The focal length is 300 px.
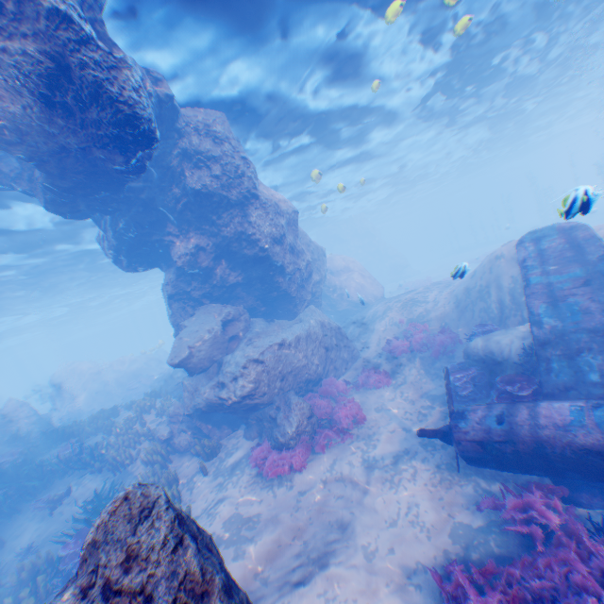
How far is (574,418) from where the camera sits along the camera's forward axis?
564cm

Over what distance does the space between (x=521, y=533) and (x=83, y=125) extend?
39.1 ft

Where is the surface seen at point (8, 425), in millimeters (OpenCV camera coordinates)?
(-19195, 8042, 19719)

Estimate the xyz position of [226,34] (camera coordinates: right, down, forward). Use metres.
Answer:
(-2.27, -7.99, 9.02)

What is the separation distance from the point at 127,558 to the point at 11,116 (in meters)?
8.09

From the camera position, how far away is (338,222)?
5222cm

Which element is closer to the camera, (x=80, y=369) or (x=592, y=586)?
(x=592, y=586)

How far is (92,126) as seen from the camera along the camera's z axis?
6504 millimetres

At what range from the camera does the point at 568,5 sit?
553 inches

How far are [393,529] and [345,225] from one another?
4895 centimetres

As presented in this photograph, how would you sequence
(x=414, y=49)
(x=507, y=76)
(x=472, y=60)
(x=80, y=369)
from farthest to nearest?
(x=80, y=369), (x=507, y=76), (x=472, y=60), (x=414, y=49)

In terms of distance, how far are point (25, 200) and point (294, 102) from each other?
12.8 meters

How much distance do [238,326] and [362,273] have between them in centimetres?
1452

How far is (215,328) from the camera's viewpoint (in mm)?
12531

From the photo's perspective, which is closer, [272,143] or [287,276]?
[287,276]

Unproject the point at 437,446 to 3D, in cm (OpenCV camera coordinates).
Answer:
(385, 412, 859)

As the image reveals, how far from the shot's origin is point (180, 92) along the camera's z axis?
10.6 meters

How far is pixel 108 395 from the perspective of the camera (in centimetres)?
2548

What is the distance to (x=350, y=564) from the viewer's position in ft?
20.0

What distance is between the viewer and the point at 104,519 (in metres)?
2.96

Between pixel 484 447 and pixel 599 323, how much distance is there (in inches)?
165

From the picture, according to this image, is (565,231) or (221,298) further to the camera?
(221,298)

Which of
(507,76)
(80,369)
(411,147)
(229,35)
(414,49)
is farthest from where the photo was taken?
(80,369)
